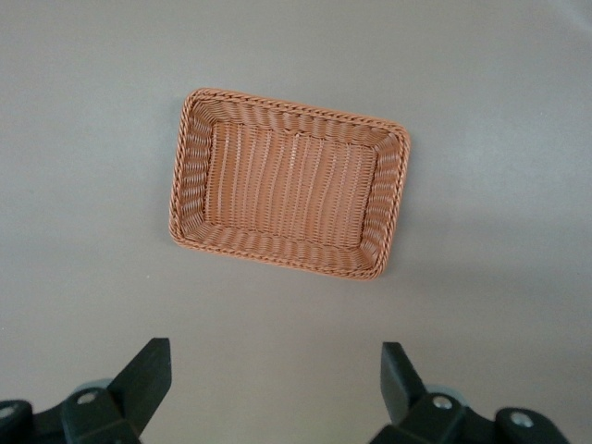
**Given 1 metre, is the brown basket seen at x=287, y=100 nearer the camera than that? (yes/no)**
Yes.

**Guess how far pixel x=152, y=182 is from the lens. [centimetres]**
61.2 centimetres.

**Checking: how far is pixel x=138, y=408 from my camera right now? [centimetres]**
12.2 centimetres.

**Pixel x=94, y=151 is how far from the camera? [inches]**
23.9 inches.

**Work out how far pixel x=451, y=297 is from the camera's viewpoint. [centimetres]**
62.5 centimetres.

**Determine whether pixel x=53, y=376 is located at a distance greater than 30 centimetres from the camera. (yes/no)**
Yes.

